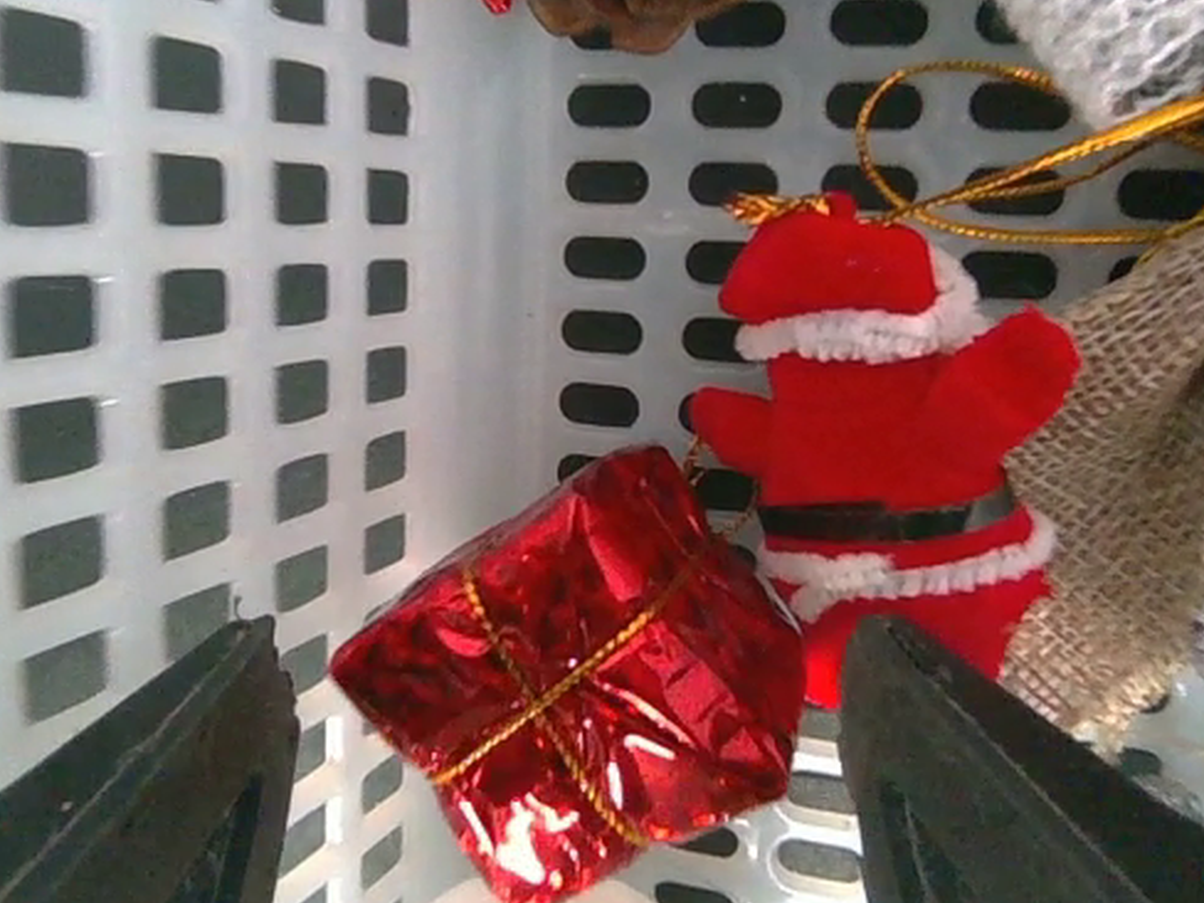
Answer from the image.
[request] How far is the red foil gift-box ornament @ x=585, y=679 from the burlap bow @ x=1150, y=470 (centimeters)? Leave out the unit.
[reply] 5.9
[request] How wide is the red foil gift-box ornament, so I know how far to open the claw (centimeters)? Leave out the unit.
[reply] 4.0
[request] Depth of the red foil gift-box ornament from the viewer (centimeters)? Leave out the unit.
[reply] 9.3
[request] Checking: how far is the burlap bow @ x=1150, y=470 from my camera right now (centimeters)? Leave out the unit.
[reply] 9.4
